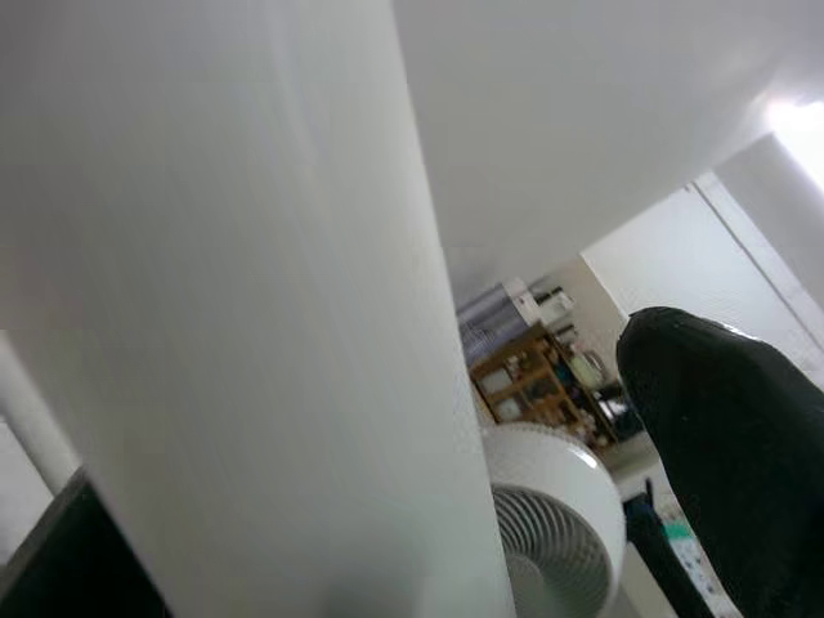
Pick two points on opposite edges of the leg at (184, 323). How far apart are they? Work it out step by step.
True size ≈ 5.3 cm
Edge pixels: (19, 356), (446, 271)
Size in the image = √((446 - 19)² + (356 - 271)²) = 435 px
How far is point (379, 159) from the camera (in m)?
0.064
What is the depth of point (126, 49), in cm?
4.7
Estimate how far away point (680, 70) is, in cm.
78.8
